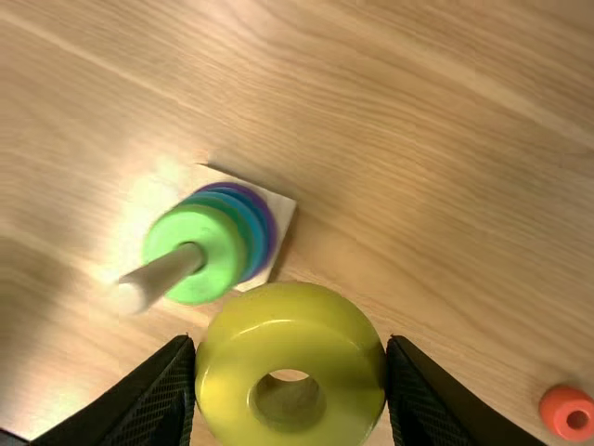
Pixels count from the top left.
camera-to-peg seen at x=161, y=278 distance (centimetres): 13.4
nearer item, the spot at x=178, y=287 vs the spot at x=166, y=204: spot at x=178, y=287
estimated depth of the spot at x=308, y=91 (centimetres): 28.6
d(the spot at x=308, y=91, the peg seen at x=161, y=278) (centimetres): 20.7
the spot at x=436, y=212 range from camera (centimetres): 29.5
